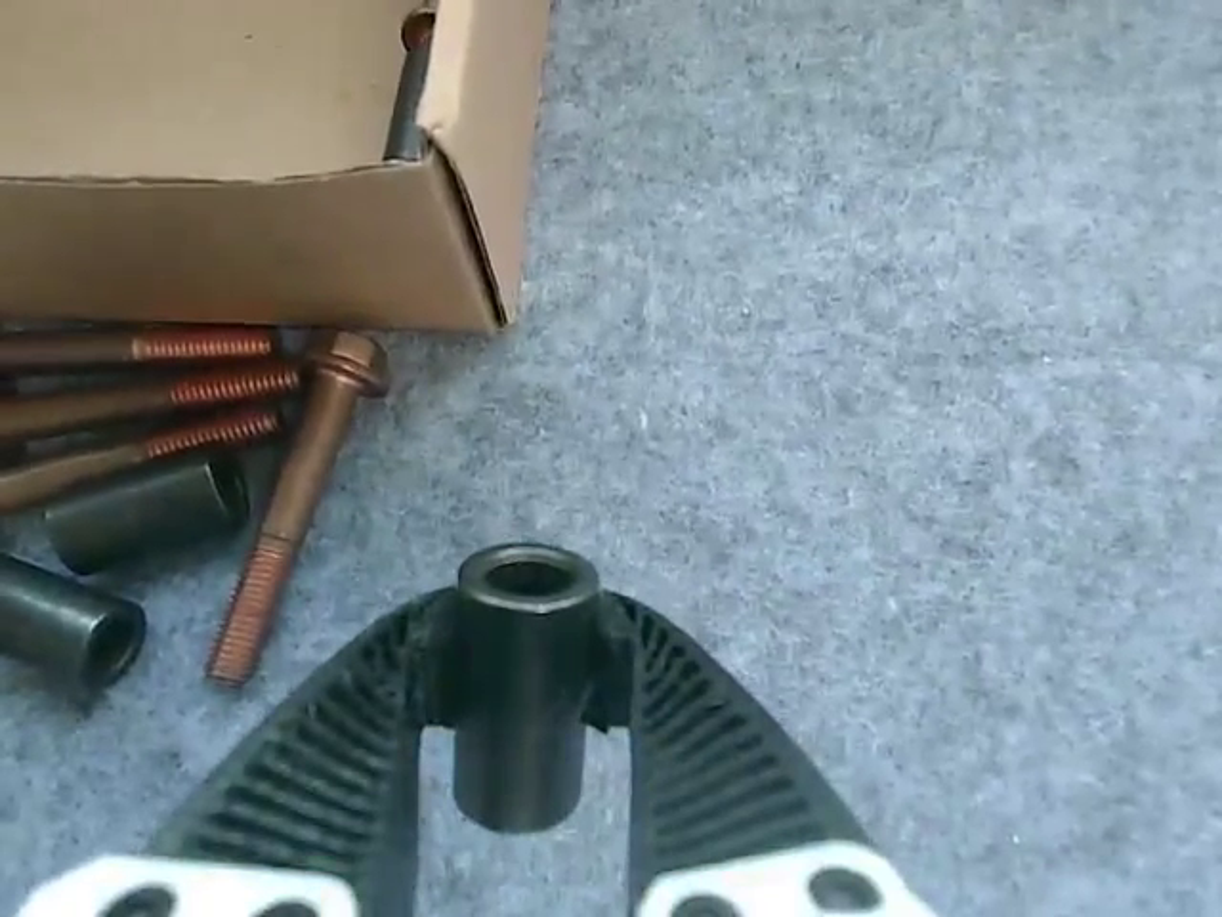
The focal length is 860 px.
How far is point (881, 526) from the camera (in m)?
0.173
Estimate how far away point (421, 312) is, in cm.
18.4
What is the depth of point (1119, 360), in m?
0.182
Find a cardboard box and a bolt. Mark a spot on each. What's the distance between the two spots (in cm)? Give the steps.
Cardboard box: pixel (308, 228), depth ≈ 15.2 cm
Bolt: pixel (350, 362), depth ≈ 17.8 cm
Difference across the image ≈ 2.1 cm
Depth difference = 17.8 - 15.2 = 2.6 cm
Straight-line distance = √(difference across the image² + depth difference²) = √(2.1² + 2.6²) = 3.3 cm
